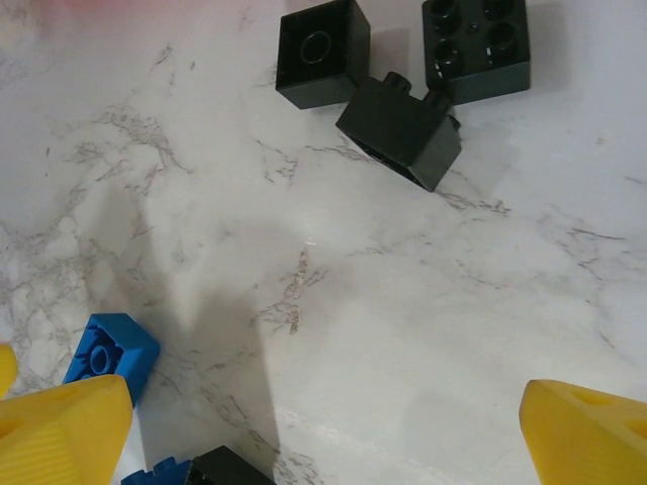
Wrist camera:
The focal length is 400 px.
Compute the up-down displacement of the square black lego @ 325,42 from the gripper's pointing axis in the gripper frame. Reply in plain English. Looking through the wrist camera, the vertical separation between the gripper's forward line and the square black lego @ 325,42 is 0.079 m up.
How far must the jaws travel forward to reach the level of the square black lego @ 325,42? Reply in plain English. The remaining forward travel before the fingers are even with the square black lego @ 325,42 is 0.099 m.
